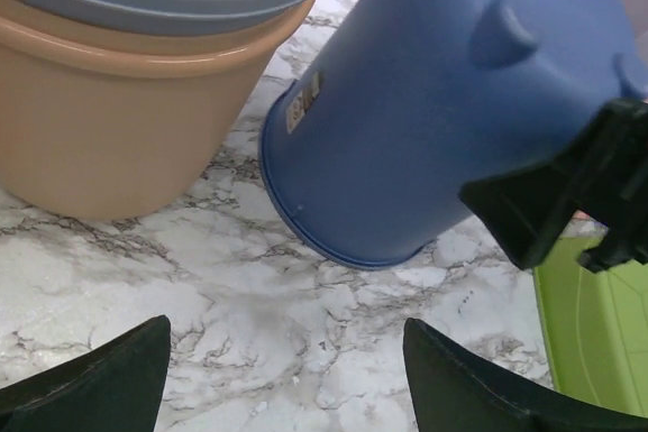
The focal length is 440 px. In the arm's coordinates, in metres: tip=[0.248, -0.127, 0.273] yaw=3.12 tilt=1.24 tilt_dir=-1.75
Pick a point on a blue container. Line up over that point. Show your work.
Blue container: at (430, 95)
Where the gripper would land: (167, 386)
Error right in the picture ~ 0.119 m
Error up in the picture ~ 0.174 m
Picture right, in the arm's axes = (cos(yaw), sin(yaw)) = (cos(3.12), sin(3.12)) = (-1.000, 0.022)
Picture up, in the arm's axes = (-sin(yaw), cos(yaw)) = (-0.022, -1.000)
Move = error right * picture right + error up * picture up = 0.119 * (-1.000, 0.022) + 0.174 * (-0.022, -1.000) = (-0.123, -0.171) m
Goal = tip + move = (0.248, -0.127) + (-0.123, -0.171) = (0.125, -0.298) m
Length of the move = sqrt((-0.123)**2 + (-0.171)**2) = 0.211 m
Lined up before moving (within 0.02 m)? 0.211 >= 0.02, so no
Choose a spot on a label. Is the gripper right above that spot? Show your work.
Label: at (303, 101)
Where the gripper would land: (167, 386)
Error right in the picture ~ 0.078 m
Error up in the picture ~ 0.242 m
Picture right, in the arm's axes = (cos(yaw), sin(yaw)) = (cos(3.12), sin(3.12)) = (-1.000, 0.022)
Picture up, in the arm's axes = (-sin(yaw), cos(yaw)) = (-0.022, -1.000)
Move = error right * picture right + error up * picture up = 0.078 * (-1.000, 0.022) + 0.242 * (-0.022, -1.000) = (-0.083, -0.240) m
Goal = tip + move = (0.248, -0.127) + (-0.083, -0.240) = (0.165, -0.367) m
Length of the move = sqrt((-0.083)**2 + (-0.240)**2) = 0.254 m
Lined up (within 0.02 m)? 0.254 >= 0.02, so no
